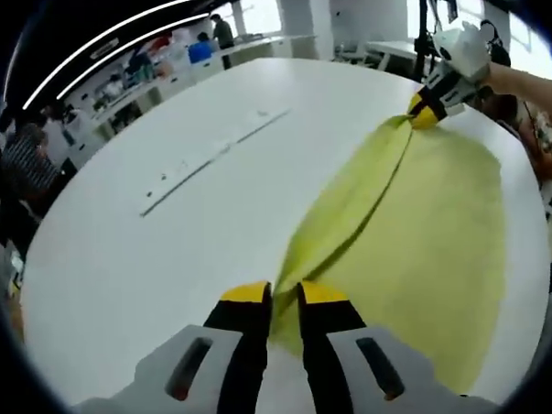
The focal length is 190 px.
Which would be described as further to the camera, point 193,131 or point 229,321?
point 193,131

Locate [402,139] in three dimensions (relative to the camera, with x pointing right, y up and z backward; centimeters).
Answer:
(17.2, 9.1, -21.4)

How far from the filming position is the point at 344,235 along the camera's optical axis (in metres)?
0.15

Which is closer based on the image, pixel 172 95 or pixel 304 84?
pixel 304 84

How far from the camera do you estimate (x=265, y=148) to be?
256 millimetres

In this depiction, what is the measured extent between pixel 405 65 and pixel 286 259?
2.23 meters

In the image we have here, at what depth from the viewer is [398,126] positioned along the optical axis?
0.23 metres

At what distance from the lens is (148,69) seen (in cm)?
335.2

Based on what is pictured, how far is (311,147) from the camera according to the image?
241 millimetres

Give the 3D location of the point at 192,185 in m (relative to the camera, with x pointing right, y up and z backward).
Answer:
(-0.109, 0.027, -0.236)

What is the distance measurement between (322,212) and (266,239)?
55 mm

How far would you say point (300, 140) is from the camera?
0.25 meters

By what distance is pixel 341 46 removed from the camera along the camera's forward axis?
2.16 meters

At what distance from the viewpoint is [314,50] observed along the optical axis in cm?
282.0

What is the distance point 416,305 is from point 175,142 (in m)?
0.43

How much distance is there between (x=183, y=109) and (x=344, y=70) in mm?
504

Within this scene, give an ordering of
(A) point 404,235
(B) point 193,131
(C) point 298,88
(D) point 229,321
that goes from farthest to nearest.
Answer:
(C) point 298,88
(B) point 193,131
(A) point 404,235
(D) point 229,321

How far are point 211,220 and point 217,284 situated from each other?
0.232 feet

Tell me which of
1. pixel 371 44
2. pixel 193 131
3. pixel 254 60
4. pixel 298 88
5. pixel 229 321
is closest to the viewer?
pixel 229 321

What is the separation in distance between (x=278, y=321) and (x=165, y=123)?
0.52 meters

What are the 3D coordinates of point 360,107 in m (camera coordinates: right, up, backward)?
(0.152, 0.180, -0.297)

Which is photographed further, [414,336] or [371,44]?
[371,44]

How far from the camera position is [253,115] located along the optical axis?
329 millimetres
